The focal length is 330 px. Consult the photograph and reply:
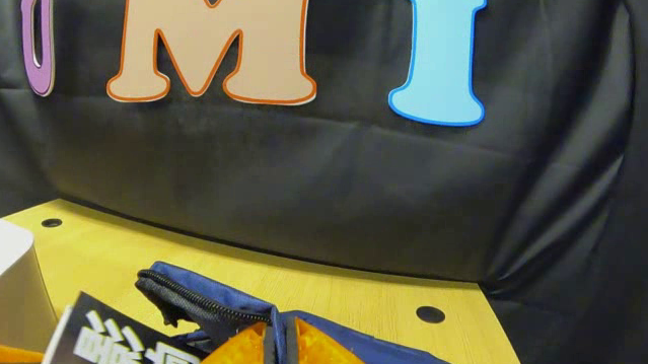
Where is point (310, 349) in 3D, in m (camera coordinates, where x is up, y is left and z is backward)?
(-0.071, 0.003, -0.105)

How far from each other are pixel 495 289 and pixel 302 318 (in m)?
0.520

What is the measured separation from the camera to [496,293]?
697 millimetres

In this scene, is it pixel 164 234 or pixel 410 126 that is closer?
pixel 410 126

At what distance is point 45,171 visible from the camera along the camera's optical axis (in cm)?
64.1

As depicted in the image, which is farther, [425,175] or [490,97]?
[425,175]

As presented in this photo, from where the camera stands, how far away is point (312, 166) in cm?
60.4

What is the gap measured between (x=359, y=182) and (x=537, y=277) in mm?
550

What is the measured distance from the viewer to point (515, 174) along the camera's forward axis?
567mm

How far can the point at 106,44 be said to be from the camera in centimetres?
48.8

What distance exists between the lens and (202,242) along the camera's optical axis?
691 millimetres

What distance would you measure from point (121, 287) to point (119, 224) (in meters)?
0.285

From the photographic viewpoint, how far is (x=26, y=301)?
0.690ft

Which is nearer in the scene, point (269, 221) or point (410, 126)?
point (410, 126)

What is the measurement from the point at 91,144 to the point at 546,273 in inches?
45.56

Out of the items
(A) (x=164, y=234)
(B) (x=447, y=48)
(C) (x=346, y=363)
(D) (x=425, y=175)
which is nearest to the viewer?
(C) (x=346, y=363)

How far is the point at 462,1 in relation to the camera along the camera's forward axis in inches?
17.24

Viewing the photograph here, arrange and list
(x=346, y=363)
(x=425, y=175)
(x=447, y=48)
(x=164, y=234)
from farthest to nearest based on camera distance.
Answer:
(x=164, y=234)
(x=425, y=175)
(x=447, y=48)
(x=346, y=363)

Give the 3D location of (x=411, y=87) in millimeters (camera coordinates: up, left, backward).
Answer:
(183, -154, -522)

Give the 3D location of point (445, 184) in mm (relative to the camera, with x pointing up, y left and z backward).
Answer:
(-4, -236, -592)

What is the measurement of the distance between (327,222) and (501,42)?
0.524 metres

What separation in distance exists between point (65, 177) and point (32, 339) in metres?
0.600

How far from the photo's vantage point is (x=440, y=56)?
49.1 cm
